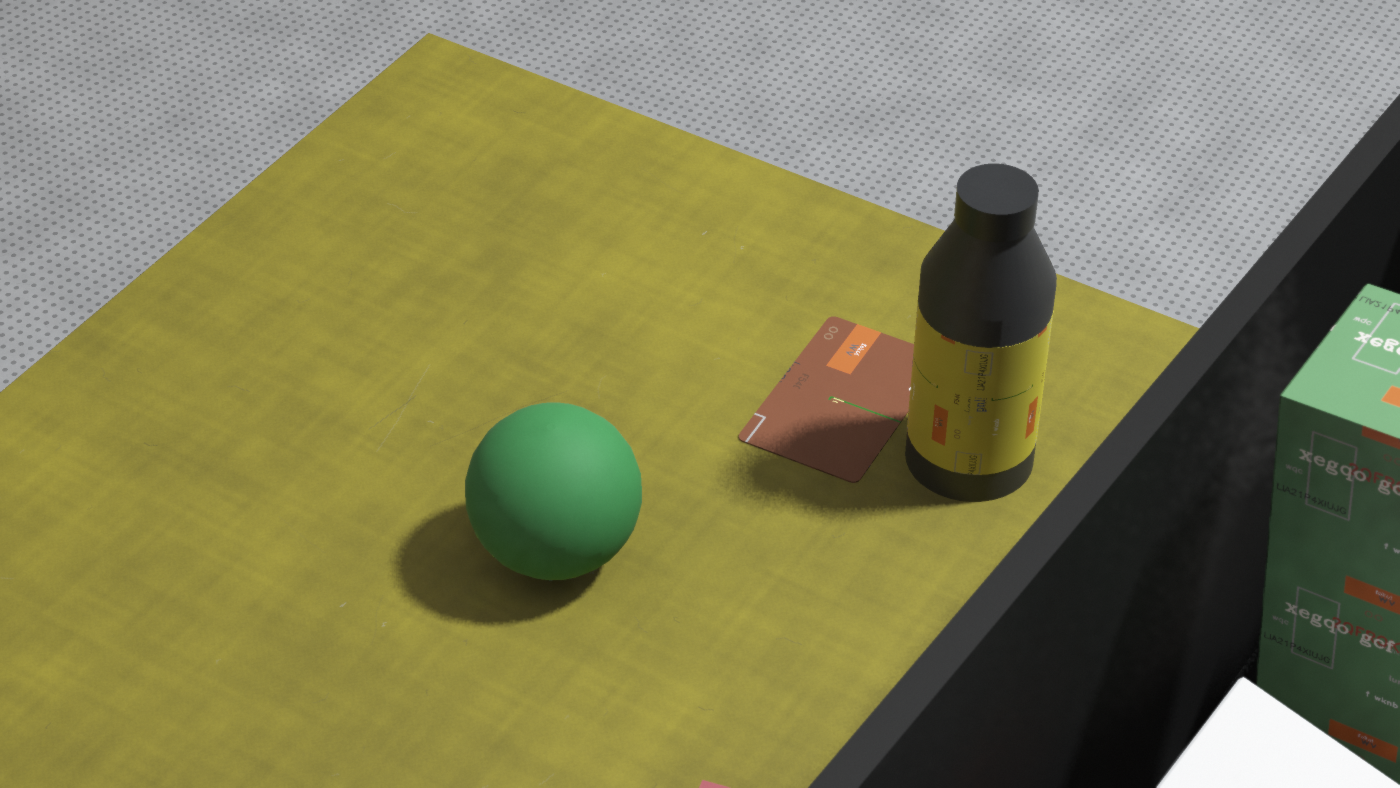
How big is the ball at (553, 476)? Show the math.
Real span ≈ 6.5 cm
Opposite edges: (553, 403), (553, 579)
Span in the image = 579 − 403 = 176 px
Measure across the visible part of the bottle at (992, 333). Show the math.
Real span ≈ 5.0 cm
Opposite edges: (916, 324), (1049, 340)
Span in the image = √((1049 − 916)² + (340 − 324)²) = 134 px
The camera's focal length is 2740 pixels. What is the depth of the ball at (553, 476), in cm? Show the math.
Distance from the camera = focal length × real span ÷ span in the image = 2740 × 6.5 ÷ 176 = 101.2 cm
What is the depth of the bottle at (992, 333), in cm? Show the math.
Distance from the camera = focal length × real span ÷ span in the image = 2740 × 5.0 ÷ 134 = 102.2 cm
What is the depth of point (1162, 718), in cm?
93.6
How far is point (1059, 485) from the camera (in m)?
1.083
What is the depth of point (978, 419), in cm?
104.6
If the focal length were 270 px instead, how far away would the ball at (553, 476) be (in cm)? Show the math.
Distance from the camera = focal length × real span ÷ span in the image = 270 × 6.5 ÷ 176 = 10.0 cm
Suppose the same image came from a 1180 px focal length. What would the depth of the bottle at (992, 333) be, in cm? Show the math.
Distance from the camera = focal length × real span ÷ span in the image = 1180 × 5.0 ÷ 134 = 44.0 cm
